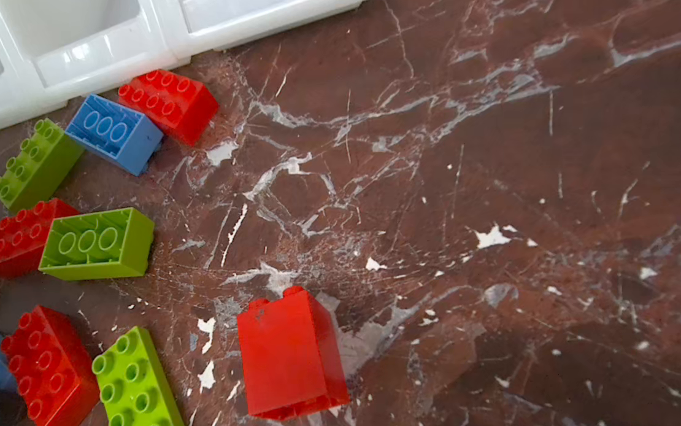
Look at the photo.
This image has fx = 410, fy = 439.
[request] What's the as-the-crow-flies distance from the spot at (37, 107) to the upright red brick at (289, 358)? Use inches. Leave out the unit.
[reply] 10.7
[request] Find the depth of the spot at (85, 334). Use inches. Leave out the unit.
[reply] 8.8
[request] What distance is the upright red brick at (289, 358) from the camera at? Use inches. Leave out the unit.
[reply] 5.9
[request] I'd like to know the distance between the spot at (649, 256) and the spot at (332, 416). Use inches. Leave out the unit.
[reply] 5.1
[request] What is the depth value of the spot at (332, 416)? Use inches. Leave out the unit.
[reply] 6.5
